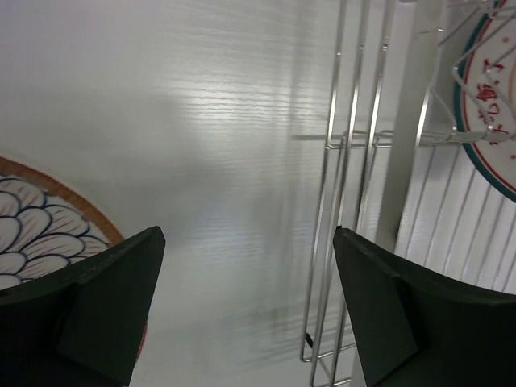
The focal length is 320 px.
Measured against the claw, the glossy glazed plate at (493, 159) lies right.
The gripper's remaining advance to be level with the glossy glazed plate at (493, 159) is 10 cm.
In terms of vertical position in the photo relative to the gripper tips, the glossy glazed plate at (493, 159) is further up.
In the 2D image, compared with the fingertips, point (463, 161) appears higher.
